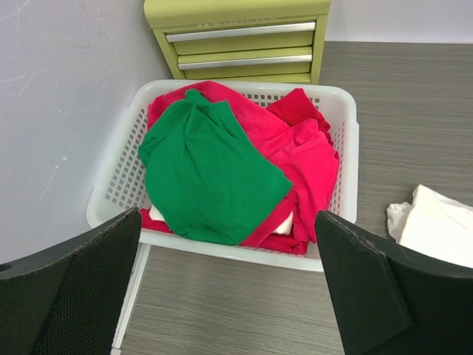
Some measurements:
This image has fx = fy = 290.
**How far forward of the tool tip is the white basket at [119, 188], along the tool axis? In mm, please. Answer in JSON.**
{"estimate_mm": 189}

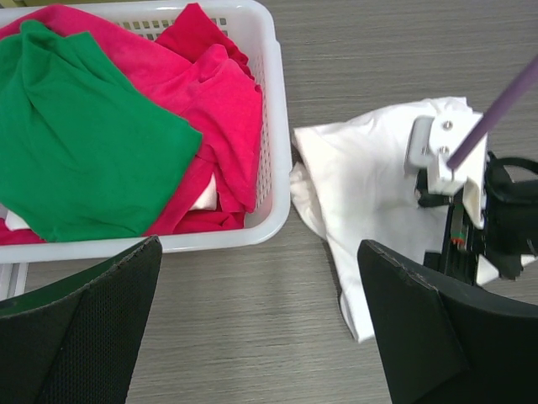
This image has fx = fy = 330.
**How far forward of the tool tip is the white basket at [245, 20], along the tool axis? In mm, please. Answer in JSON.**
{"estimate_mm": 293}

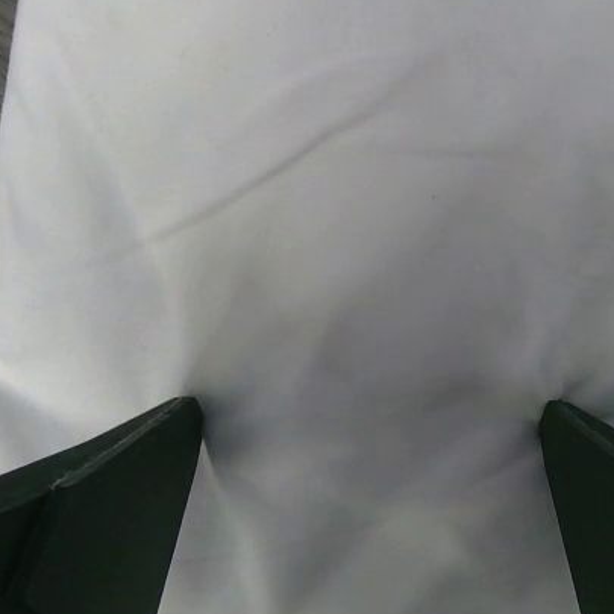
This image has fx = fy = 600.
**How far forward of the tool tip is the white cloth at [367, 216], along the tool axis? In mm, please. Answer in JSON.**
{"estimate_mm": 23}

